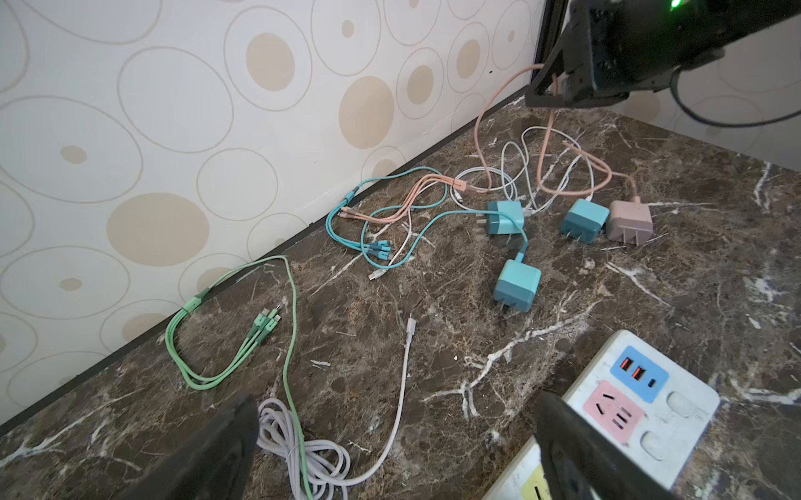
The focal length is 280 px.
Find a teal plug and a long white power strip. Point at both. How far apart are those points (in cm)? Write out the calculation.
Teal plug: at (515, 287), depth ~ 31.6 cm
Long white power strip: at (635, 394), depth ~ 23.8 cm
Difference in the image plane ~ 10.3 cm
Depth difference = 31.6 - 23.8 = 7.8 cm
Straight-line distance = sqrt(difference in the image plane**2 + depth difference**2) = sqrt(10.3**2 + 7.8**2) = 12.9 cm
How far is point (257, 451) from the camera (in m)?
0.290
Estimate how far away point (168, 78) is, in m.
0.299
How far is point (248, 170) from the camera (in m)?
0.398
